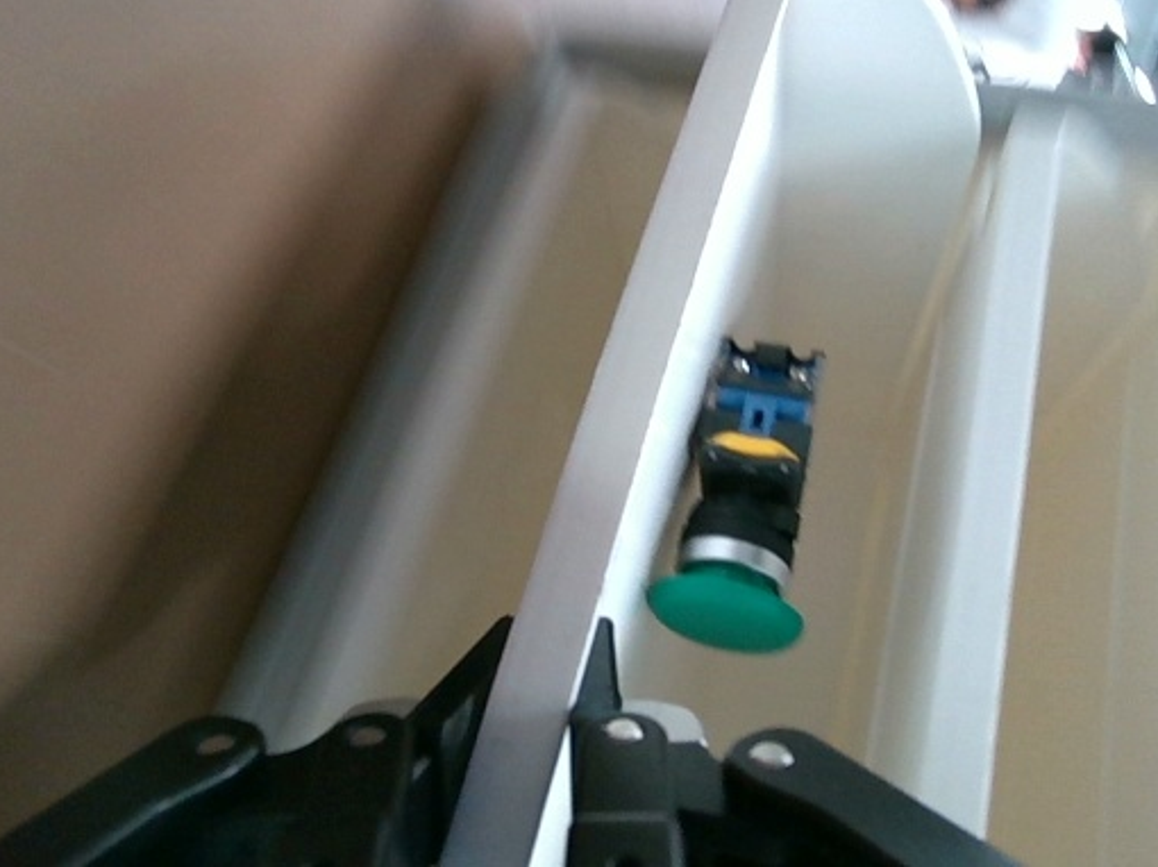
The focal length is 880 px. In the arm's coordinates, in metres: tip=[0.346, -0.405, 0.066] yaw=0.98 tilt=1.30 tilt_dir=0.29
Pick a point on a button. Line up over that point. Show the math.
Button: pixel (743, 514)
Where the gripper would land: (220, 554)
Offset right in the picture ≈ 0.053 m
Offset up in the picture ≈ -0.010 m, after correcting for the viewing angle (in raw pixels, the point is above the landing spot)
Picture right, in the arm's axes = (cos(yaw), sin(yaw)) = (cos(0.98), sin(0.98)) = (0.557, 0.830)
Picture up, in the arm's axes = (-sin(yaw), cos(yaw)) = (-0.830, 0.557)
Move = offset right · picture right + offset up · picture up = 0.053 · (0.557, 0.830) + (-0.010) · (-0.830, 0.557) = (0.038, 0.038) m
Goal = tip + move = (0.346, -0.405) + (0.038, 0.038) = (0.384, -0.367) m
Distance to move = √(0.038² + 0.038²) = 0.054 m
Lined up before moving (within 0.02 m)? 0.054 ≥ 0.02, so no
